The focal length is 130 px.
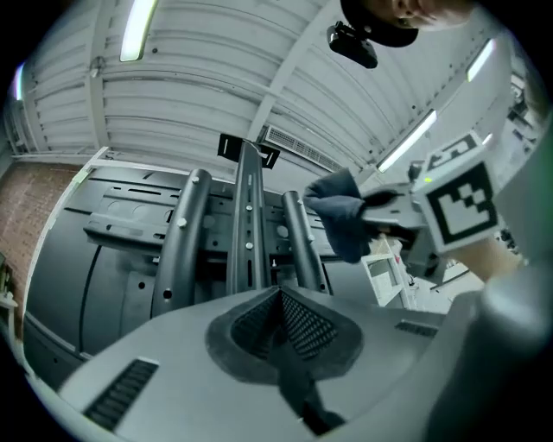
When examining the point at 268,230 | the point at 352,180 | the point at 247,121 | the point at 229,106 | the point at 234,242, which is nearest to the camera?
the point at 352,180

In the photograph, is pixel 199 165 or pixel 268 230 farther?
pixel 199 165

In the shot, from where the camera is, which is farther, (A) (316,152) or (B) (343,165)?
(B) (343,165)

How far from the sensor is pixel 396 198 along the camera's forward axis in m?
0.124

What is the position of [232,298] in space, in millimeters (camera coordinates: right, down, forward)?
(-34, 58, 88)

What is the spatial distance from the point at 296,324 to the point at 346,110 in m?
1.972

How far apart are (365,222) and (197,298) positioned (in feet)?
0.918

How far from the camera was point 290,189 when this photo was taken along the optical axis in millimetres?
1758

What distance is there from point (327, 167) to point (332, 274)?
151.7 cm

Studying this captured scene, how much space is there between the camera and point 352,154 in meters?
1.686

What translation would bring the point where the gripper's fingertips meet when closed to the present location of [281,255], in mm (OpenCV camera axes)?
(2, 15, 146)

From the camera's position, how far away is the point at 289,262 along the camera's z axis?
269mm

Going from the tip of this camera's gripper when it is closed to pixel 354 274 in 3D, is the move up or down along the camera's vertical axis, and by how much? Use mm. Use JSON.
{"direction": "down", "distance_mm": 147}

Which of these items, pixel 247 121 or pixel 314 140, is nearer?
pixel 247 121

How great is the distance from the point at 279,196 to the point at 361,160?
6.587 feet

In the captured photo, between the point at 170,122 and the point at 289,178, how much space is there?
1617 millimetres

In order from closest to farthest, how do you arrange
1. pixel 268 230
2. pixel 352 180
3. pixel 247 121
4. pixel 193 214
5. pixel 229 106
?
pixel 352 180
pixel 193 214
pixel 268 230
pixel 229 106
pixel 247 121

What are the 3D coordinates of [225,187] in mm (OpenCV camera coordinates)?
(-181, -125, 445)

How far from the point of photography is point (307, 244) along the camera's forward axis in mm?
238

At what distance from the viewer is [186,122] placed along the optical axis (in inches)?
43.19

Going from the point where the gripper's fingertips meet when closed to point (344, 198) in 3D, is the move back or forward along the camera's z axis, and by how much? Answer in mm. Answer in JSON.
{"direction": "forward", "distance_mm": 38}

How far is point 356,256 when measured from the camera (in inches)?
6.20

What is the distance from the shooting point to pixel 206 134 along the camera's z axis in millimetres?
1274

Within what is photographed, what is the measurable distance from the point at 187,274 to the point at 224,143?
529 millimetres

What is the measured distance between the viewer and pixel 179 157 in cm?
142.0

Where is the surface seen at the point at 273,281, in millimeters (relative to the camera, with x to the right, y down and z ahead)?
(-6, 128, 264)

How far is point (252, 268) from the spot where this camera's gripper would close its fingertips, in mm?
115
